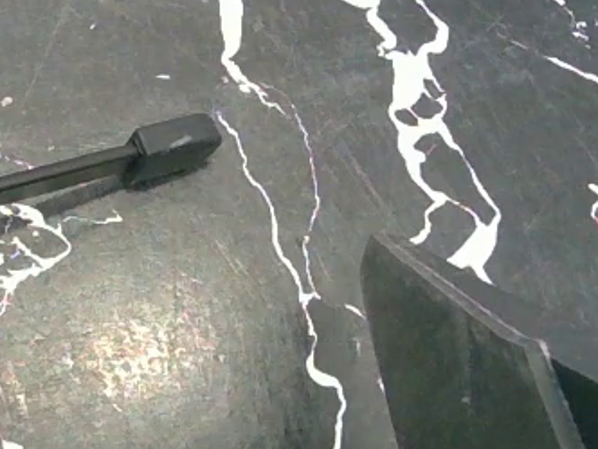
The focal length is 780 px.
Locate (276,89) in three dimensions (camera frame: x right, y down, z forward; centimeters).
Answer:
(-0.6, -3.4, 19.5)

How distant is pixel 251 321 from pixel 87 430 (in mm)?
42

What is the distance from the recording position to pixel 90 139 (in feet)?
0.580

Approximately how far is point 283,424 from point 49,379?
50 millimetres

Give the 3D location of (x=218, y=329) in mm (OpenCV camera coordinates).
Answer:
(-18, 23, 172)

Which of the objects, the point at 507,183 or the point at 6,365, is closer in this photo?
the point at 6,365

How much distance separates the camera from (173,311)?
17.0cm

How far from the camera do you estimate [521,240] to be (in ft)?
0.662

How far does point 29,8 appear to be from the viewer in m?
0.182

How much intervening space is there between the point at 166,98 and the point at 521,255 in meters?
0.093

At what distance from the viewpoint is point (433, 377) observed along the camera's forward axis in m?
0.120

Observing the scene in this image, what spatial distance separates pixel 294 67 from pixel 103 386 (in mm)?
91

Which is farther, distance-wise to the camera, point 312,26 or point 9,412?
point 312,26

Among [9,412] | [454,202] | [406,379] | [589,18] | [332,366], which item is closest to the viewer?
[406,379]

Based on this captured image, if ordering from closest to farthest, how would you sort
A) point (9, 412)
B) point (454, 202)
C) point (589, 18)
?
point (9, 412) → point (454, 202) → point (589, 18)

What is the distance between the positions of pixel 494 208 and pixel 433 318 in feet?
0.291

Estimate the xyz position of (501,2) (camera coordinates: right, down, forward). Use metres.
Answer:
(0.055, -0.062, 0.225)

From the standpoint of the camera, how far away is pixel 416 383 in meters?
0.127

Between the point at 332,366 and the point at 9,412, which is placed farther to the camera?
the point at 332,366

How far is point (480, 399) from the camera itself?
10.5 cm

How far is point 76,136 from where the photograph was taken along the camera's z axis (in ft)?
0.578

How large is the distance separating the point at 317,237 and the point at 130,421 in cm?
5.9

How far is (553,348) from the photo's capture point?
9.6cm
